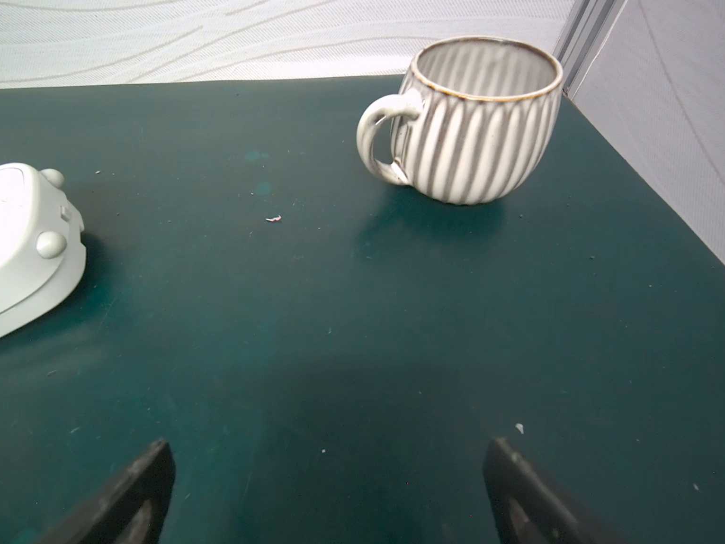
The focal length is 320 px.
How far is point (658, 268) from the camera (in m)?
0.216
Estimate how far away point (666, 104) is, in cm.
28.5
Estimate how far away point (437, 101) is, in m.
0.196
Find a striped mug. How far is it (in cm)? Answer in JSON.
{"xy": [472, 109], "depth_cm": 18.9}
